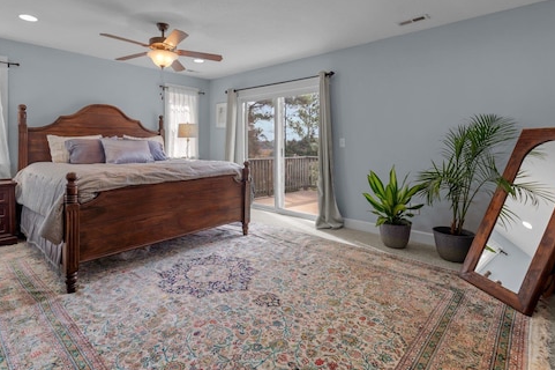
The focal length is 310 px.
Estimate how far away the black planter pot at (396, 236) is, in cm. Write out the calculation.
Edges: (379, 231), (411, 231)
Real size ≈ 34.8 cm
Apparent size = 411 - 379 = 32 px
Distance = focal length × real size / apparent size = 310 × 34.8 / 32 = 337.1 cm
